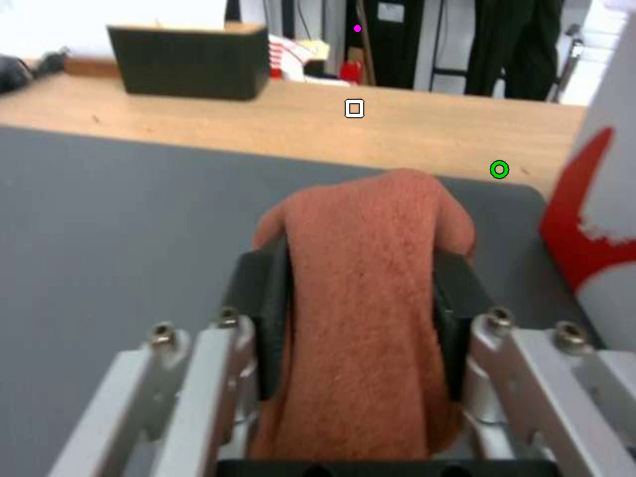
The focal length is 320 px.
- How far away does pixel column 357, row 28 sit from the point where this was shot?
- Approx. 235 cm.
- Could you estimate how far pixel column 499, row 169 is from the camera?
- Approx. 39 cm.
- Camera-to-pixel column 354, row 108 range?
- Approx. 53 cm.
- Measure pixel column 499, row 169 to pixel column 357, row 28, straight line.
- Approx. 224 cm.
